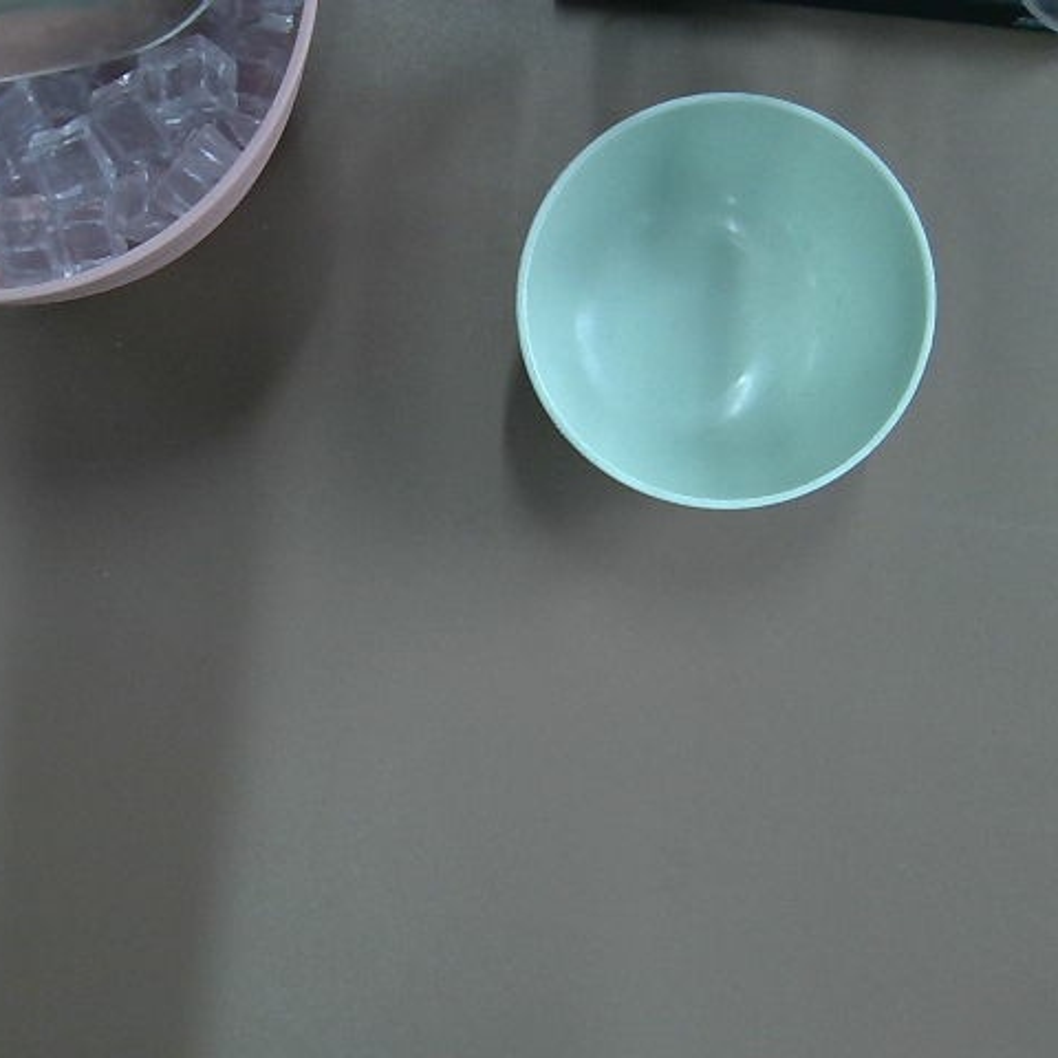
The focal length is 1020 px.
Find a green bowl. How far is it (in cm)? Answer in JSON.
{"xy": [728, 276], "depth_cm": 38.3}
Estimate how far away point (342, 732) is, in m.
0.390
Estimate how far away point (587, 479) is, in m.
0.390
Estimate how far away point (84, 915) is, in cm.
39.0
